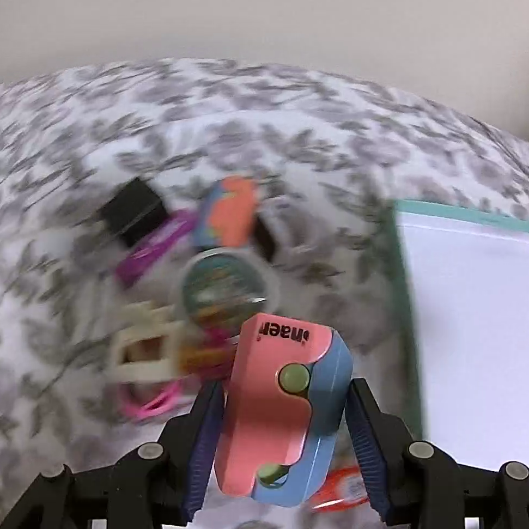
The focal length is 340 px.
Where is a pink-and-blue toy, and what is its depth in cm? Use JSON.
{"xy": [283, 408], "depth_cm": 10.6}
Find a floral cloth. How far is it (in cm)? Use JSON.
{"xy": [10, 212], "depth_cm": 26.1}
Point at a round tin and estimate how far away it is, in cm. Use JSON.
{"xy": [223, 285], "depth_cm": 22.3}
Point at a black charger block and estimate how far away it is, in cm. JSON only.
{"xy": [133, 212], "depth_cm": 23.9}
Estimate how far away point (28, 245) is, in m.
0.25
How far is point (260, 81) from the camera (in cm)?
35.7
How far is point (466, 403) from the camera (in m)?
0.23
